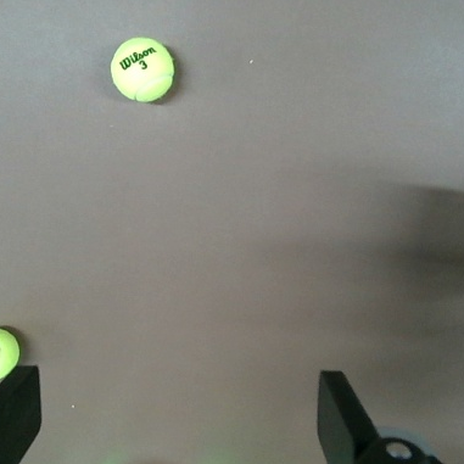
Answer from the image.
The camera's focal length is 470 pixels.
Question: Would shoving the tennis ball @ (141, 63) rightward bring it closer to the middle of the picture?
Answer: Yes.

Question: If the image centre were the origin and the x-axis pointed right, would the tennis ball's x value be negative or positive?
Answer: Negative.

